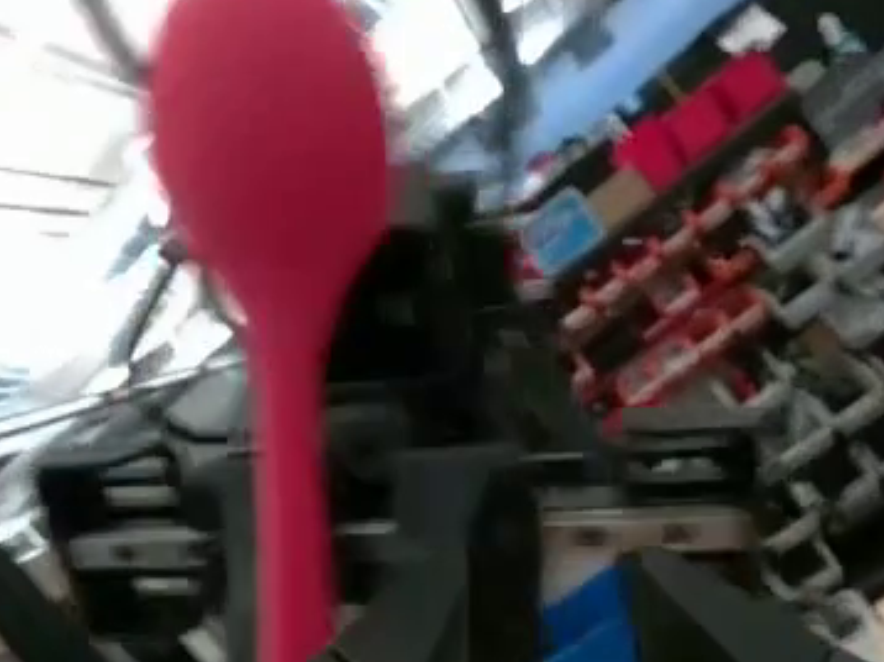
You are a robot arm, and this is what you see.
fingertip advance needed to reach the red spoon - 3.6cm
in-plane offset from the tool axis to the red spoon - Left 4.2cm / up 4.7cm
